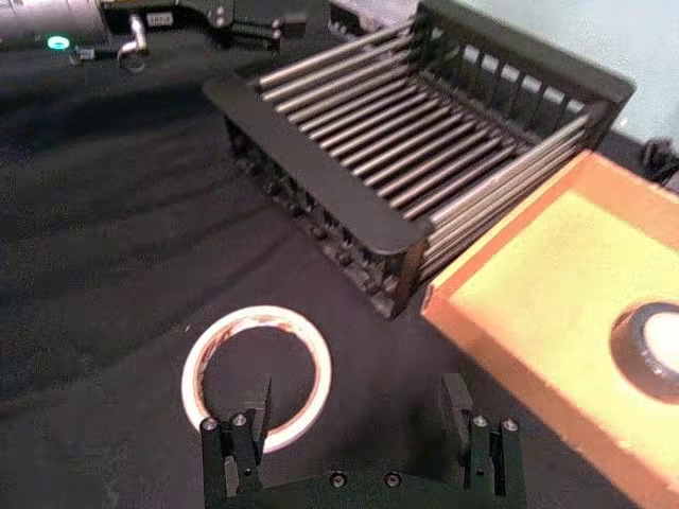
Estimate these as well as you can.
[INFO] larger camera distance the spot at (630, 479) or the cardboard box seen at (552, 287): The cardboard box seen at (552, 287).
